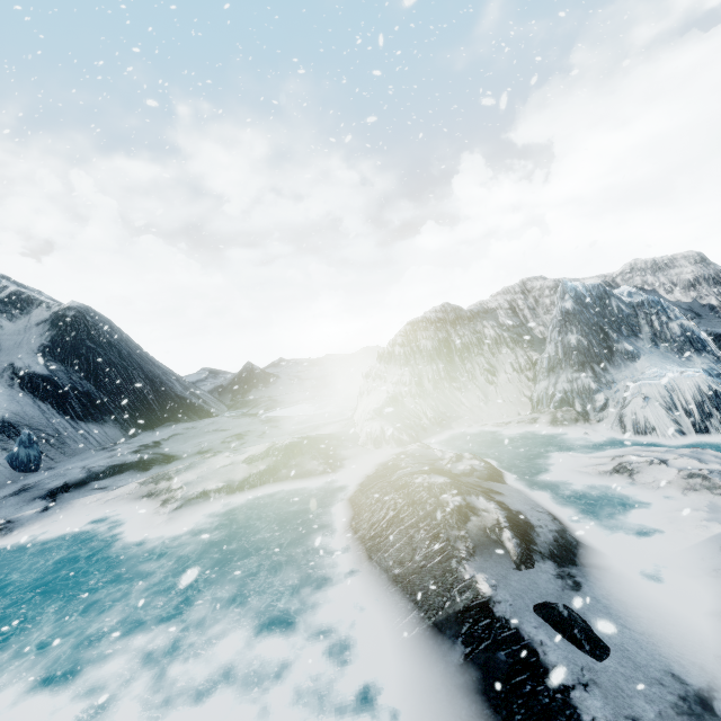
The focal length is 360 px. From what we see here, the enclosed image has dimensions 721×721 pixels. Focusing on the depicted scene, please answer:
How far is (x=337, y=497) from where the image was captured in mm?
9859

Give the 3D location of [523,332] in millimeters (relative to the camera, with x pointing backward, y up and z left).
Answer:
(-18312, 1402, -8269)

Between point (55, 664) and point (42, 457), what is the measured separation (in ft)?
55.8

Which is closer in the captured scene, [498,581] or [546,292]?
[498,581]

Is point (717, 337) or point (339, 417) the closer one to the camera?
point (717, 337)

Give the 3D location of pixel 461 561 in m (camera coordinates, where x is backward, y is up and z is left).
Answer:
(-5.57, -3.11, -1.56)

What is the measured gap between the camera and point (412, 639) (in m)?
4.77

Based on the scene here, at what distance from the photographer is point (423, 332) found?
59.0ft

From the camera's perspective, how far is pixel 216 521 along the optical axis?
9.75 m

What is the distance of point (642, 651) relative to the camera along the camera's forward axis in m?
3.93

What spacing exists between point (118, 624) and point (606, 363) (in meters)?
16.3

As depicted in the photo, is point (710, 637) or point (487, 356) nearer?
point (710, 637)

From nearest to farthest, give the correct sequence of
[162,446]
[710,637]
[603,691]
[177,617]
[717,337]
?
1. [603,691]
2. [710,637]
3. [177,617]
4. [717,337]
5. [162,446]

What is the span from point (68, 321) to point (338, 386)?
20858mm

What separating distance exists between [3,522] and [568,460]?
687 inches

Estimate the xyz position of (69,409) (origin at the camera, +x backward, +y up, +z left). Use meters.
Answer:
(-22.09, -3.00, 17.85)

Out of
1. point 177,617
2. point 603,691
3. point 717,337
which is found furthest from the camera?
point 717,337

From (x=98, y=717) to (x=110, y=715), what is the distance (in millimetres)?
171

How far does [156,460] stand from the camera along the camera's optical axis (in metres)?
16.0

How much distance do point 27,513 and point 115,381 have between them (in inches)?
592

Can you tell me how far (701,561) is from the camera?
17.3ft

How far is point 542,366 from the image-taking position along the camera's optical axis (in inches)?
615

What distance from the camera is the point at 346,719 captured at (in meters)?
4.09
